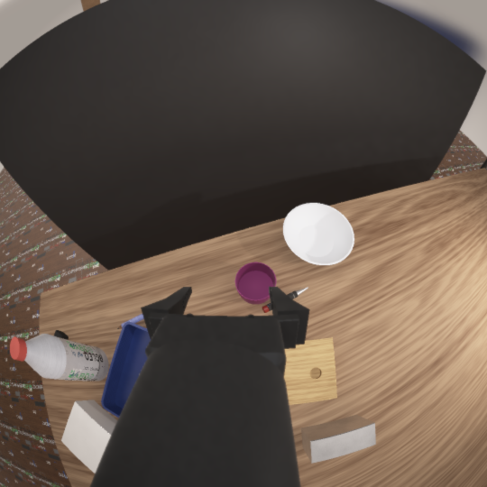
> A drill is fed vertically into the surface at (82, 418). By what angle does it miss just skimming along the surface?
90°.
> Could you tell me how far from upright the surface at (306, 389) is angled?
90°.
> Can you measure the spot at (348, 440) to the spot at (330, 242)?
0.34 meters.
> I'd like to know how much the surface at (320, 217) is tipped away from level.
43°.
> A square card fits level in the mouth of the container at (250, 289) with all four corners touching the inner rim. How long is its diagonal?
0.06 meters.
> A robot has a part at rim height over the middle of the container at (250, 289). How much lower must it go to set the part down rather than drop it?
0.03 meters.
